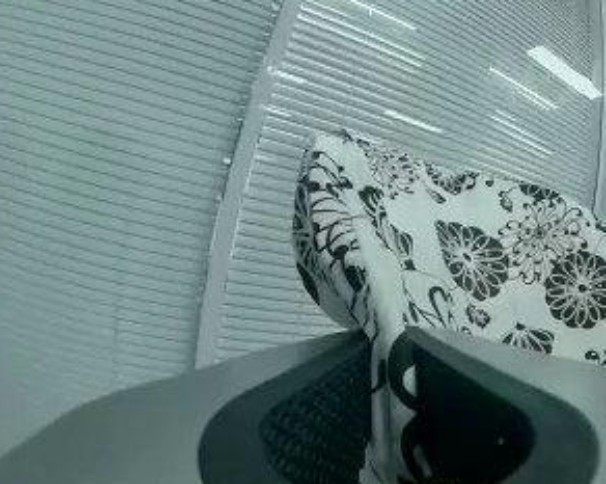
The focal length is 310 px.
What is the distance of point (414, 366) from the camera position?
9.2cm

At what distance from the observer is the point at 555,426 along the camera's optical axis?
0.149 ft

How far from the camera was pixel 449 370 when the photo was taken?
0.076 m

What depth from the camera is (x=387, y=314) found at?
0.101 m

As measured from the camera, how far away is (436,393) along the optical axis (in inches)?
3.19

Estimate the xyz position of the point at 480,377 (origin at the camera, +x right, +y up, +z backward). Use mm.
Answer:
(41, -35, -67)

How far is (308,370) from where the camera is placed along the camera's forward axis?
8.3cm

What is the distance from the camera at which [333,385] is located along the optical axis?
8.6 centimetres

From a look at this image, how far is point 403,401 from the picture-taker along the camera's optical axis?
9.3cm

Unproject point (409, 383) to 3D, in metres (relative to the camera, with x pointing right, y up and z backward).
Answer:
(0.031, -0.045, -0.092)

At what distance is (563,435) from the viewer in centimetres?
4.3

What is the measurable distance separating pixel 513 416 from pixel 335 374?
47 millimetres

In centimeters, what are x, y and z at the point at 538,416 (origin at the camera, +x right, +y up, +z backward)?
(4.4, -3.8, -5.0)
